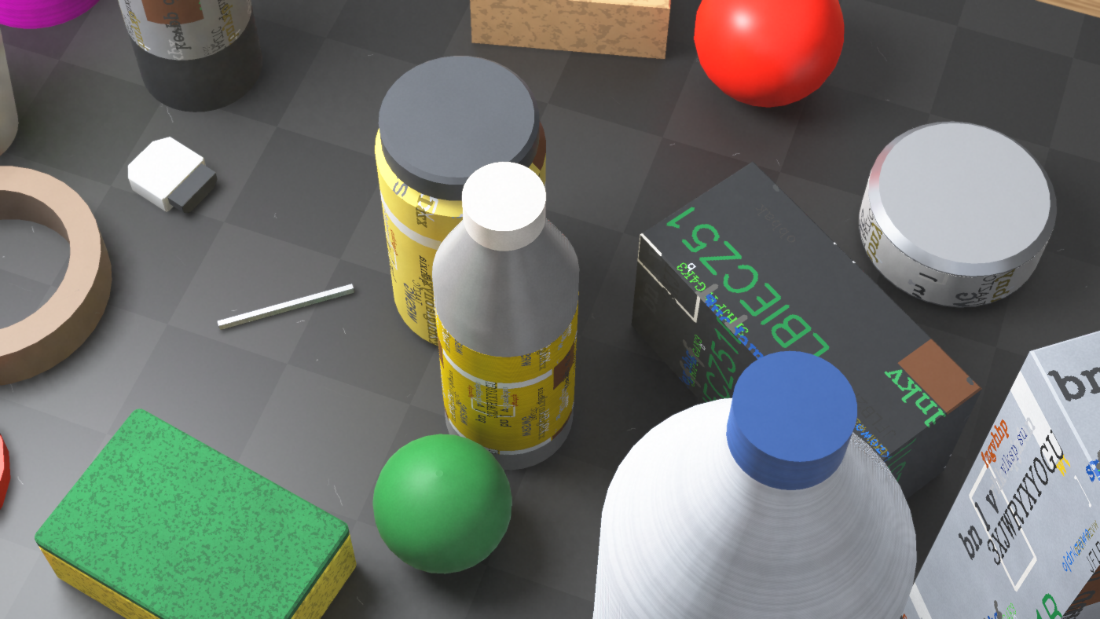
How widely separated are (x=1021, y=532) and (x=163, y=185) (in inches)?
17.01

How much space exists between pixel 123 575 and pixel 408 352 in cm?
16.6

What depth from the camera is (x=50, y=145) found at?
83.8 centimetres

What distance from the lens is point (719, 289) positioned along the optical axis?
710mm

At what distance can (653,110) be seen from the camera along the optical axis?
852 millimetres

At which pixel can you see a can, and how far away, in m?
(957,214), 0.780 m

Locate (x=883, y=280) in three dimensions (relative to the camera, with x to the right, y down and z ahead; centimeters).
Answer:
(15.4, -1.4, 80.3)

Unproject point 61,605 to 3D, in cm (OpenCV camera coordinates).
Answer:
(-20.1, 12.2, 71.8)

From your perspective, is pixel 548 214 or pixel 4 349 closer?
pixel 4 349

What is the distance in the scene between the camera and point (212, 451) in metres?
0.71

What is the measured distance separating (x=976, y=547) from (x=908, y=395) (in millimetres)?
85

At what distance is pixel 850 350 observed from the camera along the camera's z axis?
69.6cm

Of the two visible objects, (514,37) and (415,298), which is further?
(514,37)

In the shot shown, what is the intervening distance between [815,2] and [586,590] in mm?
293

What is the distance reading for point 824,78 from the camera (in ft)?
2.71

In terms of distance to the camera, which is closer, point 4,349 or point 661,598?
point 661,598

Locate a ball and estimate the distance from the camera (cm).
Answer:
(442, 503), 68.4 cm

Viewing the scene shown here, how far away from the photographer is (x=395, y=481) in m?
0.69

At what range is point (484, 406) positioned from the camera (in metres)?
0.70
